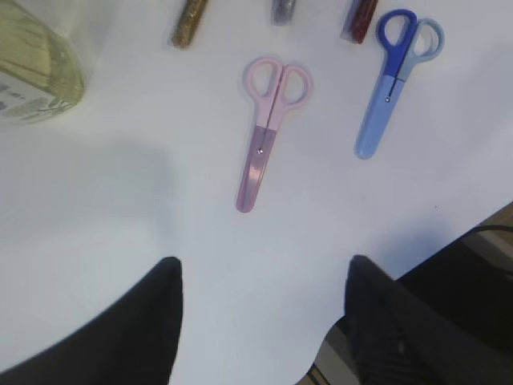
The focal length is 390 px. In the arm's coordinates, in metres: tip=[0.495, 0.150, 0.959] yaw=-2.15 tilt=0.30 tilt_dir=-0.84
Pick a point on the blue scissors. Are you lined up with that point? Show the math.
Blue scissors: at (392, 87)
Where the gripper would land: (242, 199)
Offset right in the picture ≈ 0.120 m
Offset up in the picture ≈ 0.088 m
Picture right, in the arm's axes = (cos(yaw), sin(yaw)) = (cos(-2.15), sin(-2.15)) = (-0.547, -0.837)
Picture up, in the arm's axes = (-sin(yaw), cos(yaw)) = (0.837, -0.547)
Move = offset right · picture right + offset up · picture up = 0.120 · (-0.547, -0.837) + 0.088 · (0.837, -0.547) = (0.008, -0.149) m
Goal = tip + move = (0.495, 0.150) + (0.008, -0.149) = (0.503, 0.001) m
Length of the move = √(0.008² + (-0.149)²) = 0.149 m
Lined up (within 0.02 m)? 0.149 ≥ 0.02, so no
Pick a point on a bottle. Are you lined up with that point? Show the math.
Bottle: at (33, 63)
Where the gripper would land: (242, 199)
Offset right in the picture ≈ -0.116 m
Offset up in the picture ≈ 0.086 m
Picture right, in the arm's axes = (cos(yaw), sin(yaw)) = (cos(-2.15), sin(-2.15)) = (-0.547, -0.837)
Picture up, in the arm's axes = (-sin(yaw), cos(yaw)) = (0.837, -0.547)
Move = offset right · picture right + offset up · picture up = -0.116 · (-0.547, -0.837) + 0.086 · (0.837, -0.547) = (0.135, 0.050) m
Goal = tip + move = (0.495, 0.150) + (0.135, 0.050) = (0.630, 0.200) m
Length of the move = √(0.135² + 0.050²) = 0.144 m
Lined up (within 0.02 m)? 0.144 ≥ 0.02, so no
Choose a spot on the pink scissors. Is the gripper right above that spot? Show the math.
Pink scissors: at (264, 136)
Where the gripper would land: (242, 199)
Offset right in the picture ≈ 0.018 m
Offset up in the picture ≈ 0.049 m
Picture right, in the arm's axes = (cos(yaw), sin(yaw)) = (cos(-2.15), sin(-2.15)) = (-0.547, -0.837)
Picture up, in the arm's axes = (-sin(yaw), cos(yaw)) = (0.837, -0.547)
Move = offset right · picture right + offset up · picture up = 0.018 · (-0.547, -0.837) + 0.049 · (0.837, -0.547) = (0.031, -0.042) m
Goal = tip + move = (0.495, 0.150) + (0.031, -0.042) = (0.526, 0.108) m
Length of the move = √(0.031² + (-0.042)²) = 0.052 m
Lined up (within 0.02 m)? 0.052 ≥ 0.02, so no
